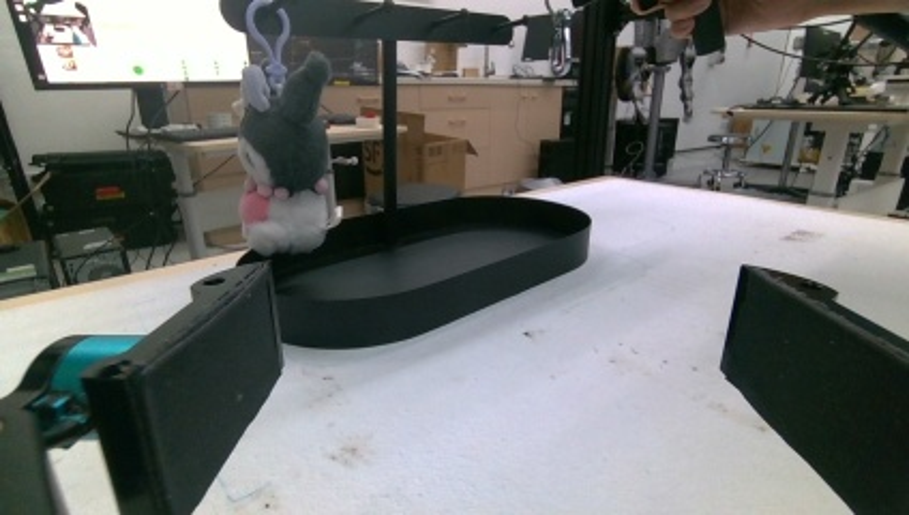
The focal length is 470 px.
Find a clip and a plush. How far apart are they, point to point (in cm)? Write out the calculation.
Clip: pixel (275, 69), depth ≈ 29.1 cm
Plush: pixel (288, 215), depth ≈ 30.4 cm
Difference in the image plane ≈ 9.0 cm
Depth difference = 30.4 - 29.1 = 1.3 cm
Distance = sqrt(difference in the image plane^2 + depth difference^2) = sqrt(9.0^2 + 1.3^2) = 9.1 cm
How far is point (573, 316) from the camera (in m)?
0.294
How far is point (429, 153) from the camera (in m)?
2.208
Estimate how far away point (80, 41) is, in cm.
126.6
